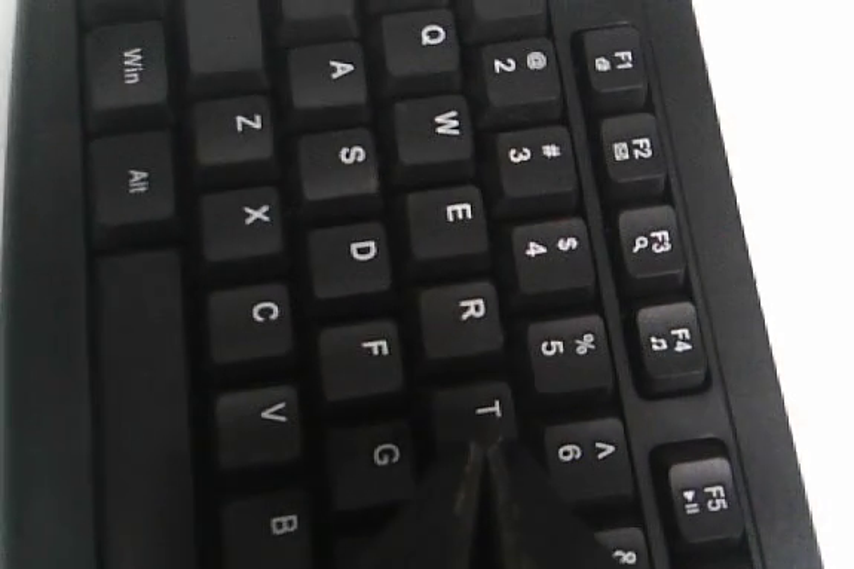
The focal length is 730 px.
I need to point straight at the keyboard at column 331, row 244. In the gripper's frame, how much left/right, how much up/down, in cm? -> Left by 2.8 cm, then up by 4.0 cm.
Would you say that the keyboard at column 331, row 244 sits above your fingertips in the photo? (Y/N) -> Y.
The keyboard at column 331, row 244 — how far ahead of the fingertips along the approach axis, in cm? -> 3.4 cm.
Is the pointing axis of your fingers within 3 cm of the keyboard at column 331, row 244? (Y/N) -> N.
